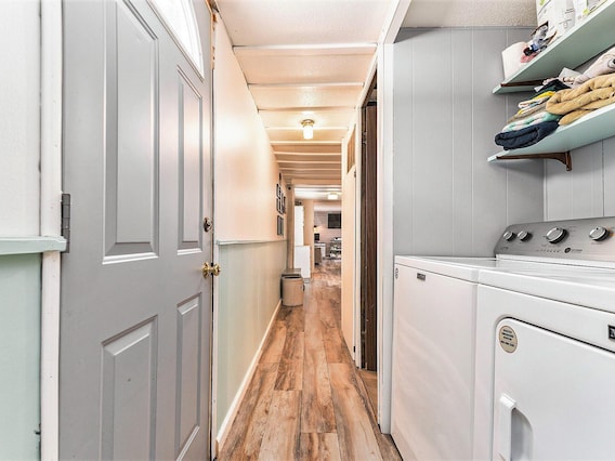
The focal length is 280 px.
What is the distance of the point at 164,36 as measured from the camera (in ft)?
2.88

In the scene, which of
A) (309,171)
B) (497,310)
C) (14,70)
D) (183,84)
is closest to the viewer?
(14,70)

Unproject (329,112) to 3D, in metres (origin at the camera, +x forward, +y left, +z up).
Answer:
(2.67, -0.20, 1.13)

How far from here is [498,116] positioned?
61.7 inches

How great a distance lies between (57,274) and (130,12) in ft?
2.28

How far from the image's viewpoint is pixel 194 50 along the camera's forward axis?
1.16m

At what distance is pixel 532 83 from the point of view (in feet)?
4.80

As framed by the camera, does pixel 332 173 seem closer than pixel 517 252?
No

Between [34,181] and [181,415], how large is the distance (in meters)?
0.94

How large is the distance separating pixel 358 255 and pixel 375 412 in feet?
3.62

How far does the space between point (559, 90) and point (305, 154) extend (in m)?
2.98

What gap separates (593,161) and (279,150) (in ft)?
10.1

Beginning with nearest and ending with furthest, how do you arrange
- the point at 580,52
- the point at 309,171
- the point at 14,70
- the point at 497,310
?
the point at 14,70, the point at 497,310, the point at 580,52, the point at 309,171

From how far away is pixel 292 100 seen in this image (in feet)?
7.99

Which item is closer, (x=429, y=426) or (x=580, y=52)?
(x=429, y=426)

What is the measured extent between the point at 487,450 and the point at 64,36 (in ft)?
4.51

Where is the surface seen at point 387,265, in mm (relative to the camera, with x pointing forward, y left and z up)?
(1557, -434, -194)

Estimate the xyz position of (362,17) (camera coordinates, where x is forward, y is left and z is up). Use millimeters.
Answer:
(1501, -288, 1136)

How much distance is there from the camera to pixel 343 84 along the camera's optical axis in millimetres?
2177

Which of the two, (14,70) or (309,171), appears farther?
(309,171)

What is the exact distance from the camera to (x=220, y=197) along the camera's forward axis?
1425mm

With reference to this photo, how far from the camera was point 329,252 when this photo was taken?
13.0 meters

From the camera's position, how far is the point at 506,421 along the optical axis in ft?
2.31
